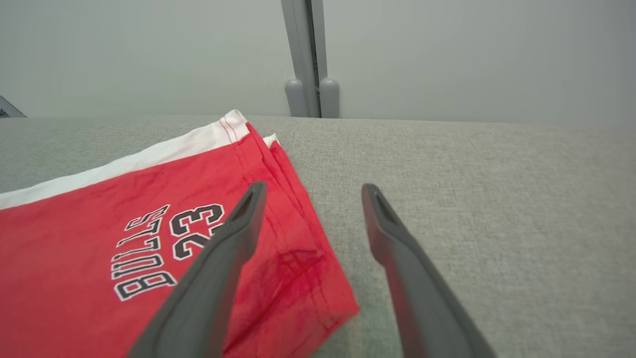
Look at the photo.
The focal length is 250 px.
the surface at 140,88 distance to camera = 53 cm
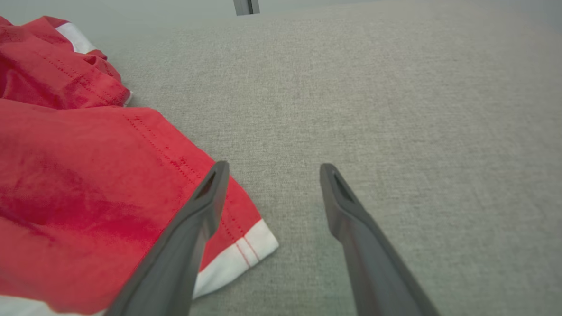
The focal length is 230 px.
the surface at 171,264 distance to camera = 6 cm
